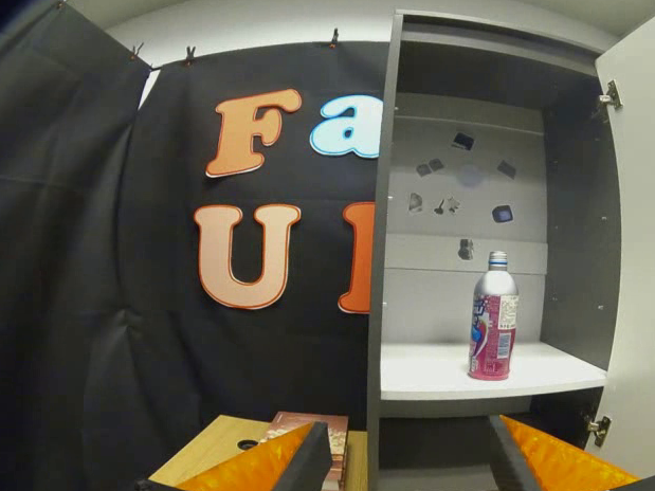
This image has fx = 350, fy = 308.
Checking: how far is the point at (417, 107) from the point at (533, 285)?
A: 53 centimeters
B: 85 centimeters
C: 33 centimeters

A

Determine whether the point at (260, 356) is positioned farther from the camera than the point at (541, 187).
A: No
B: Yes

B

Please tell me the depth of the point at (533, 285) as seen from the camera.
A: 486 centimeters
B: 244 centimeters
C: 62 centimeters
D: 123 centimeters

C

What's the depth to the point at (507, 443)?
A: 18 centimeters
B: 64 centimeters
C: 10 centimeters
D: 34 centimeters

C

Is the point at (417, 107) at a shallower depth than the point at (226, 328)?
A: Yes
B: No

A

